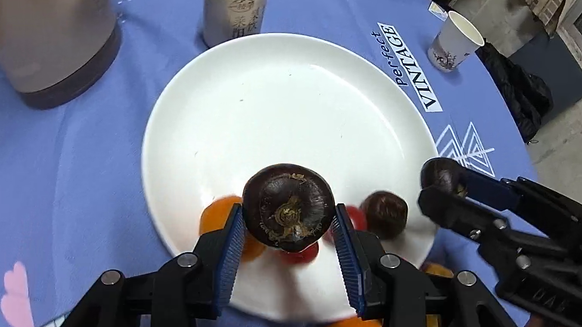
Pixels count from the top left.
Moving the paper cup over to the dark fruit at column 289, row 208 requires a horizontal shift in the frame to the left.
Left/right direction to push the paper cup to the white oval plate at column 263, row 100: left.
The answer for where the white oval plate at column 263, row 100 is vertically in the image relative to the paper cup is down.
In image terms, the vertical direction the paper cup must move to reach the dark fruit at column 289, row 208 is down.
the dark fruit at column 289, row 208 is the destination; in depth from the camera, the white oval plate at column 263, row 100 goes closer
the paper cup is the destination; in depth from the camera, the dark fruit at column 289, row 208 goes farther
